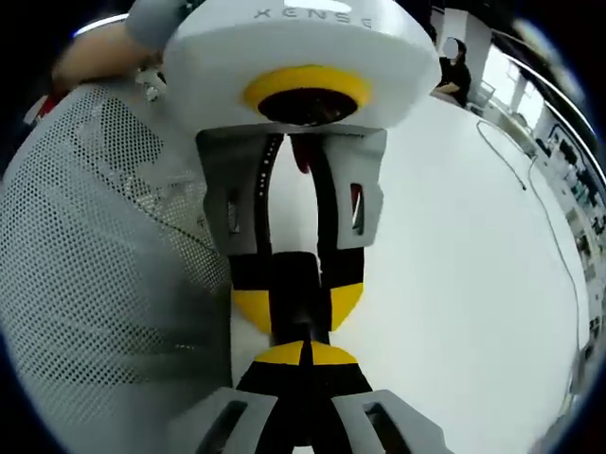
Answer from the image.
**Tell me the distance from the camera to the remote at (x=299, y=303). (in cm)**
Estimated at 13.8 cm.

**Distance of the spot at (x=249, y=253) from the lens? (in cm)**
Maybe 10.7 cm.

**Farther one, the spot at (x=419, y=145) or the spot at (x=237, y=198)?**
The spot at (x=419, y=145) is the more distant one.

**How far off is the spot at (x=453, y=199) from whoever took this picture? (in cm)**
About 21.3 cm.

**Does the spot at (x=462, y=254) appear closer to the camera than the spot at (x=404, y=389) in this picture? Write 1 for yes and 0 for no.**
0

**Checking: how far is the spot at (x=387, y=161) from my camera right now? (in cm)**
Roughly 24.4 cm.

